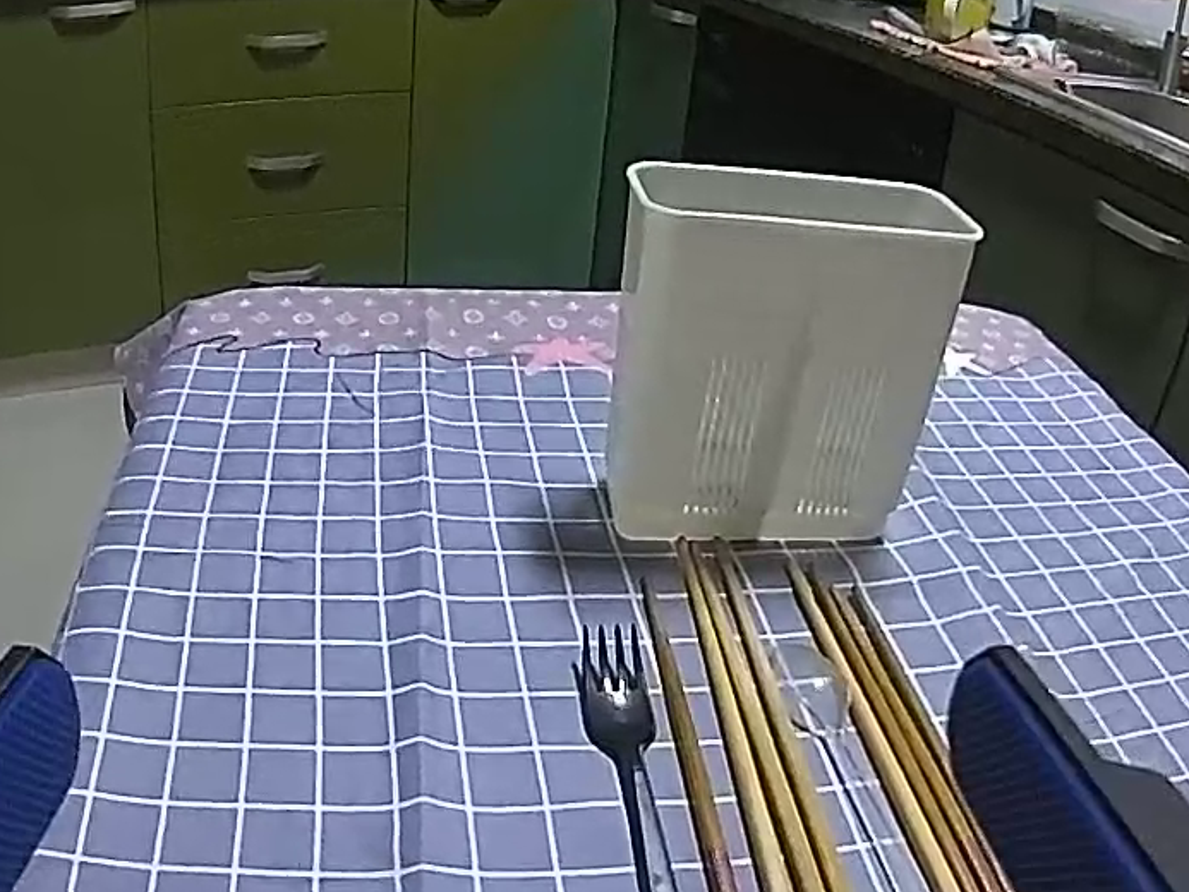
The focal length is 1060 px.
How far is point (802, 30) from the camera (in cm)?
141.5
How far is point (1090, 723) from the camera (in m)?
0.371
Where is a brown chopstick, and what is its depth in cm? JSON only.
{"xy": [668, 671], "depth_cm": 39.6}
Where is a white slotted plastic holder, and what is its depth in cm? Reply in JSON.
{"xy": [781, 331], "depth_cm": 41.6}
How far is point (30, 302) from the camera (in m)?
1.786
